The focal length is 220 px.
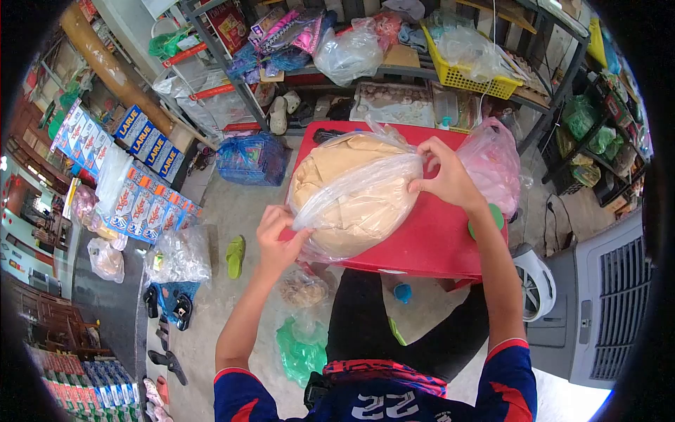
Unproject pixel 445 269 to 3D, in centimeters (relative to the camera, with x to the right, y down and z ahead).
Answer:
(29.3, 14.5, 47.8)

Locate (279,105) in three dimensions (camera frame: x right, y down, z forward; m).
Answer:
(-0.289, -0.612, 1.119)

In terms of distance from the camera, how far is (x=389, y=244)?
0.492m

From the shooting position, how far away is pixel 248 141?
0.985 metres

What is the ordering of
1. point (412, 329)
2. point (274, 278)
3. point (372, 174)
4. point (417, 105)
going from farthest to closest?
point (417, 105) → point (412, 329) → point (274, 278) → point (372, 174)

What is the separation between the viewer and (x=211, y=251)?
1091 millimetres

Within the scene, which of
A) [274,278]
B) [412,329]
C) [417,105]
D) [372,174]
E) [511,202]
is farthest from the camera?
[417,105]

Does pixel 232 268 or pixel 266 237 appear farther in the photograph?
pixel 232 268

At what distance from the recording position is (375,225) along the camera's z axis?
33.4cm

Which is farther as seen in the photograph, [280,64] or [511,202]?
[280,64]

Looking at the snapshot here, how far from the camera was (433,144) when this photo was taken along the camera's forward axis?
1.087 feet

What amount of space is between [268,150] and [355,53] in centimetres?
64.6

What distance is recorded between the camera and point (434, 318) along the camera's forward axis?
81.9 cm

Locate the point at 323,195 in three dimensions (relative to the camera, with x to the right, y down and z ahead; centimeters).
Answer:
(-1.0, -2.6, 34.5)

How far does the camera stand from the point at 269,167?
1.074m

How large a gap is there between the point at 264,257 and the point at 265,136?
0.832 m

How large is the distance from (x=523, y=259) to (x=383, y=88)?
1.095 meters

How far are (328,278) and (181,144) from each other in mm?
1338

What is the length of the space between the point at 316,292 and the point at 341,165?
2.077 ft

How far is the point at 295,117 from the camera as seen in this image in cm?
112.7

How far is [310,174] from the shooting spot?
1.240 feet

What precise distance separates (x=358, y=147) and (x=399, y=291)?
0.704m
